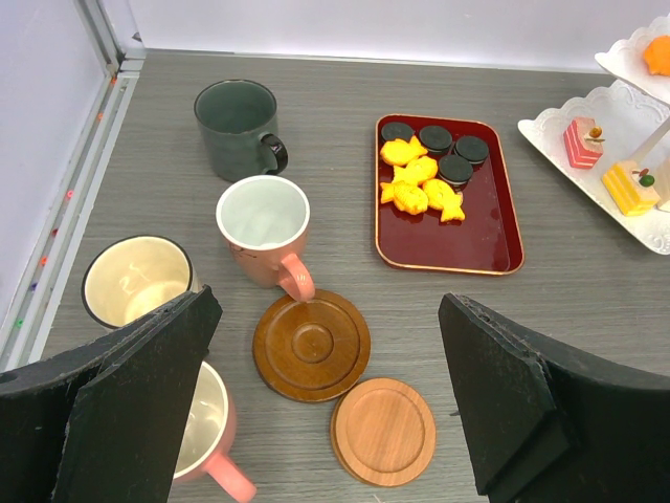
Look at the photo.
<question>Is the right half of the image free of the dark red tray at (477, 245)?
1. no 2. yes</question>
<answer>1. no</answer>
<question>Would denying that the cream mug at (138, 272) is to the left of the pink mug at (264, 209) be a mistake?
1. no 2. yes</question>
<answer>2. yes</answer>
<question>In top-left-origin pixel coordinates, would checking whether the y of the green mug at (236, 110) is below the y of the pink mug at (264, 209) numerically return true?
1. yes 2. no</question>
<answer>1. yes</answer>
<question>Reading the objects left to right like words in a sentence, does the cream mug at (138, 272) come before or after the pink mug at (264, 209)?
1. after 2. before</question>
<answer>2. before</answer>
